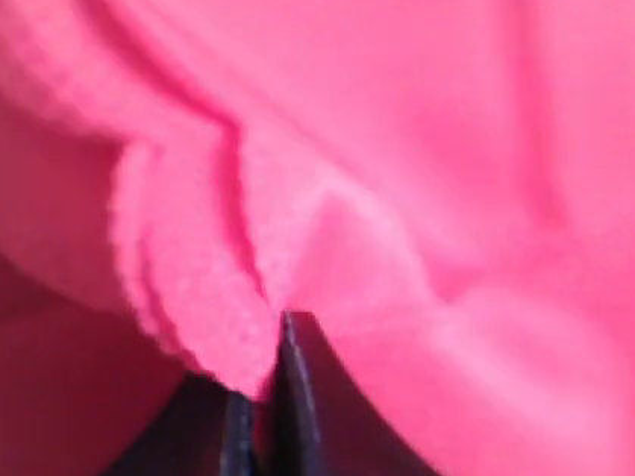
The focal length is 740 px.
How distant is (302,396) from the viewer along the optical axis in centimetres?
9.1

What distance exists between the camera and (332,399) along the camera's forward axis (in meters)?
0.091

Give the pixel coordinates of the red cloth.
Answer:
[419,64]

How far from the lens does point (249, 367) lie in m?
0.098

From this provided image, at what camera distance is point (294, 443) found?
0.285 ft

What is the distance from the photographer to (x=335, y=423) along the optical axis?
0.086 metres

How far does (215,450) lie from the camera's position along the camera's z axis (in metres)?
0.079
